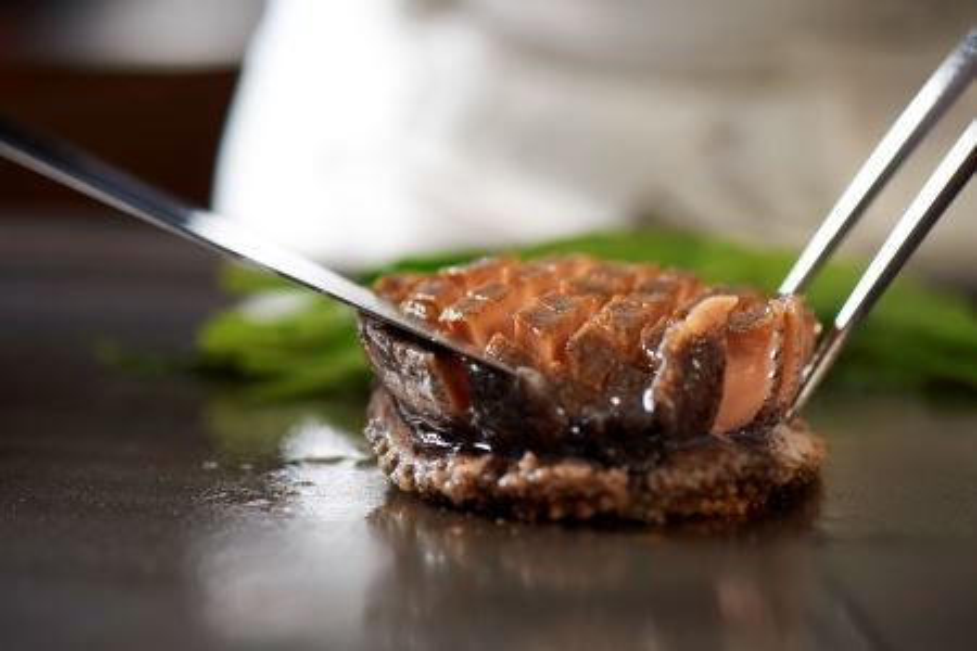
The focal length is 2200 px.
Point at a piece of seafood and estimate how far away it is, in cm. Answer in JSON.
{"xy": [591, 391], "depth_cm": 39.4}
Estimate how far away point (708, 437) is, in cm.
39.9
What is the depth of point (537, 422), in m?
0.391
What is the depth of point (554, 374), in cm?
39.6
